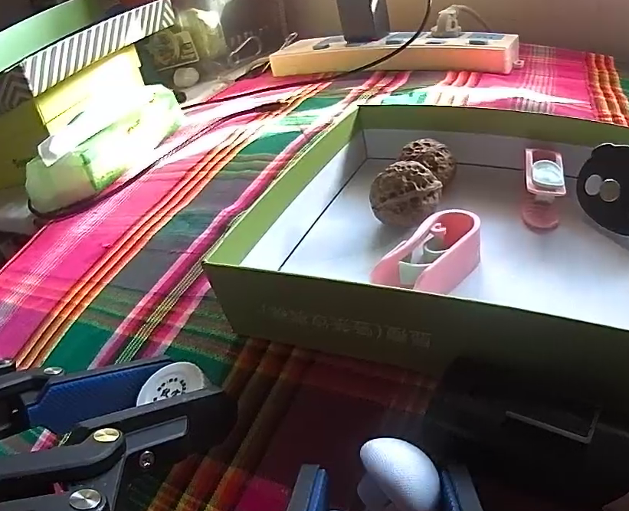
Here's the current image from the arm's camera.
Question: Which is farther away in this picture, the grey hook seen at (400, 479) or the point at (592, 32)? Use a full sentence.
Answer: Of the grey hook seen at (400, 479) and the point at (592, 32), the more remote from the camera is the point at (592, 32).

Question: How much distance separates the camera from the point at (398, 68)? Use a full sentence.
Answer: In this image, the depth of the point at (398, 68) is roughly 43.0 centimeters.

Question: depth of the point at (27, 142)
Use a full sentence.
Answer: The camera is separated from the point at (27, 142) by 43.0 centimeters.

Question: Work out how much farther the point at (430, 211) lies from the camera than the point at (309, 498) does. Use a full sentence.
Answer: Taking the point at (309, 498) as the reference, the point at (430, 211) is farther away by 10.4 centimeters.

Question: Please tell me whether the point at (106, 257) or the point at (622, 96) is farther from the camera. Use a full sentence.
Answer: Given the point at (106, 257) and the point at (622, 96), the farther one from the lens is the point at (622, 96).

